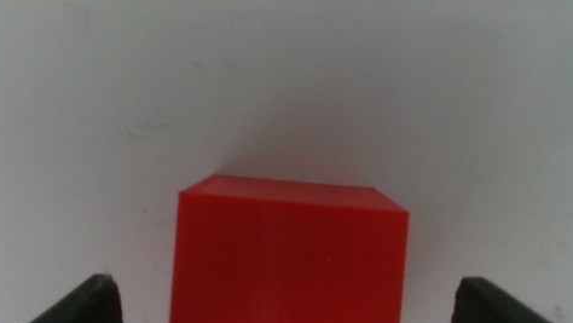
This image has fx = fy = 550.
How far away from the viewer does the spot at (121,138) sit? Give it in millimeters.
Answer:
166 millimeters from the camera.
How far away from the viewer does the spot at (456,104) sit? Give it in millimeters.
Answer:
164 millimeters from the camera.
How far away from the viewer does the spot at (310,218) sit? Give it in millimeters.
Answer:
118 millimeters from the camera.
